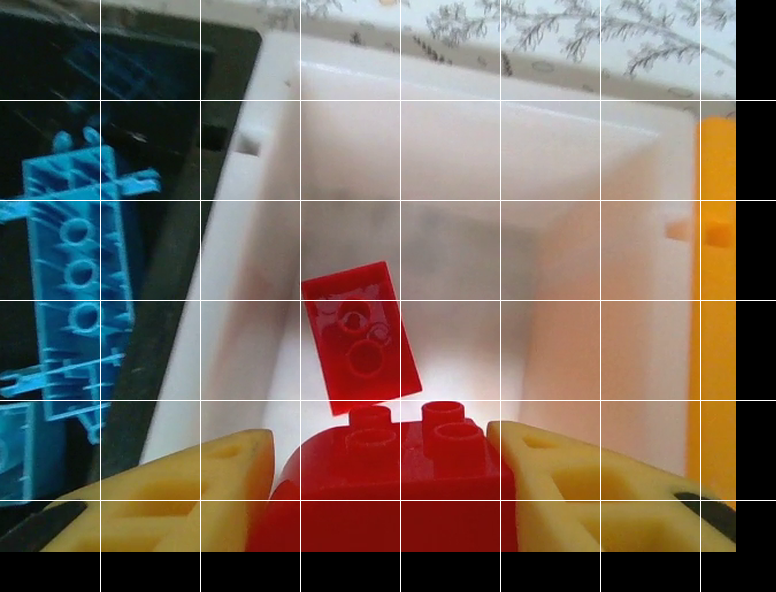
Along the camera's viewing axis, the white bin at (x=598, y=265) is 0.139 m out.
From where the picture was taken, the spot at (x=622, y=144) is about 0.127 m away.
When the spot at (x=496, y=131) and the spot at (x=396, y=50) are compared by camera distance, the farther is the spot at (x=396, y=50).
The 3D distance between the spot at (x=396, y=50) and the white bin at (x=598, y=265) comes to 0.141 m.
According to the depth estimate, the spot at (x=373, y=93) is 0.126 m from the camera.
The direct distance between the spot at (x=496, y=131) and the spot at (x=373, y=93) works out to 0.038 m.
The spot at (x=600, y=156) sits 0.134 m from the camera.
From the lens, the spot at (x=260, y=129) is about 0.115 m away.
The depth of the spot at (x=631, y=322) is 0.117 m.
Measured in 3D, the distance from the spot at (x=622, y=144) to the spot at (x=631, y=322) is 0.051 m.
